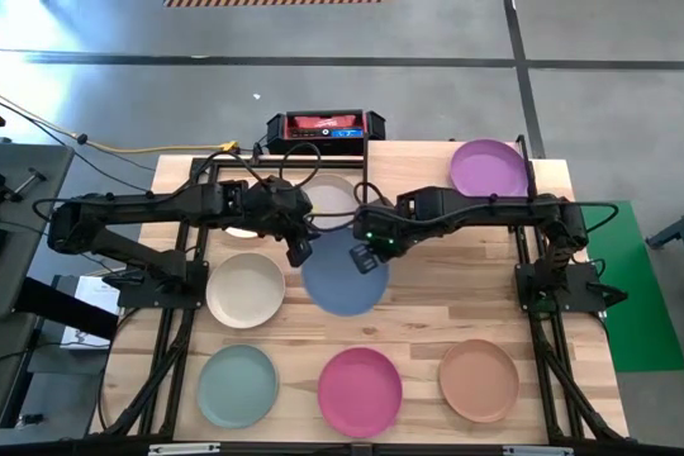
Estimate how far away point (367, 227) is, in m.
0.67
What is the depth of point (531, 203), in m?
0.65
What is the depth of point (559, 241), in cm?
67.0
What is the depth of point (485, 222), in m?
0.65
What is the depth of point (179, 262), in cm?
92.0
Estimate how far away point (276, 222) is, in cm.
77.0
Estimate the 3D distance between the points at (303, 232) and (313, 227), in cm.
7.3
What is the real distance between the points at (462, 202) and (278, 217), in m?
0.34
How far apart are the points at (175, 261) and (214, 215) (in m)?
0.29
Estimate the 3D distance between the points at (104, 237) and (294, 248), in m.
0.35
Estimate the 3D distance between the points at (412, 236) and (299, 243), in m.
0.23
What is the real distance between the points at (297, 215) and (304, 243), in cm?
5.6
